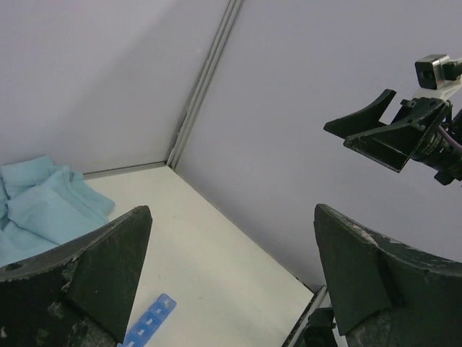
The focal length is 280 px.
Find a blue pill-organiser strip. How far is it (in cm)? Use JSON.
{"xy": [138, 335], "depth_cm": 51.9}
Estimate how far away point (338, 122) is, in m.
0.448
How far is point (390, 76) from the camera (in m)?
0.731
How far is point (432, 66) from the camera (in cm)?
36.9
